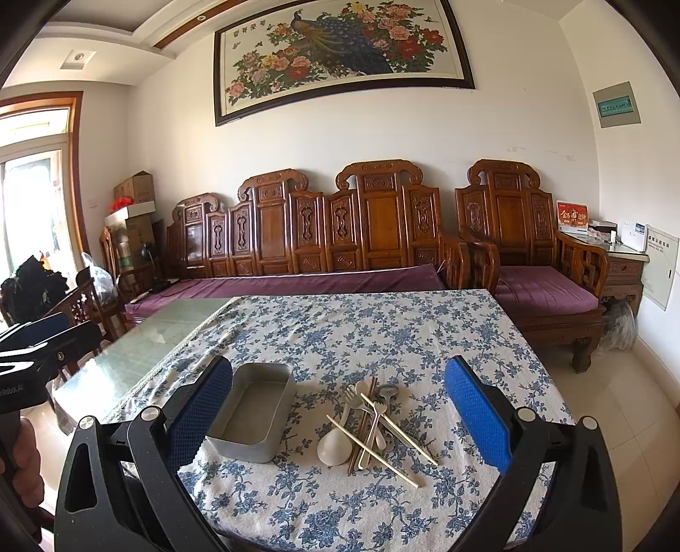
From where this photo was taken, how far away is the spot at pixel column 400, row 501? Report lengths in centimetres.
Depth: 25.8 cm.
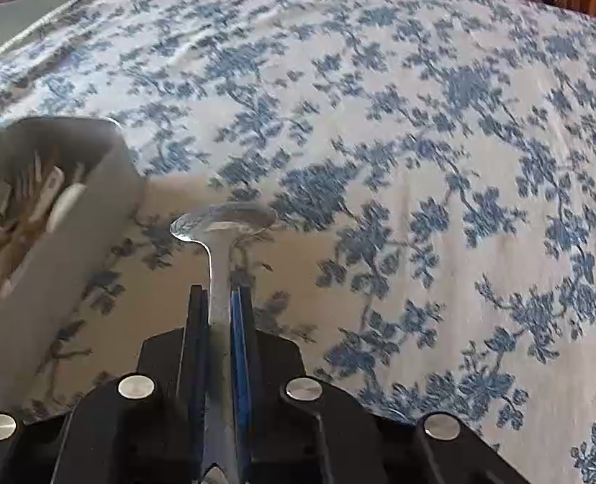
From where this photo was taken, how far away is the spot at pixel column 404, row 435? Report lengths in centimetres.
Depth: 8.1 cm.
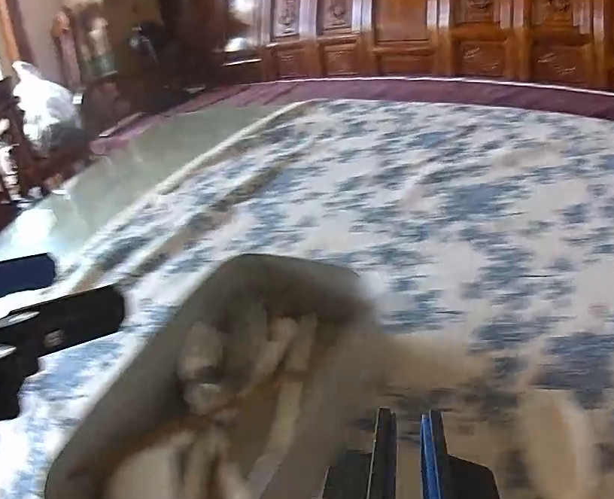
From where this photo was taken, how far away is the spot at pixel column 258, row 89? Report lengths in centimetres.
Depth: 159.3 cm.
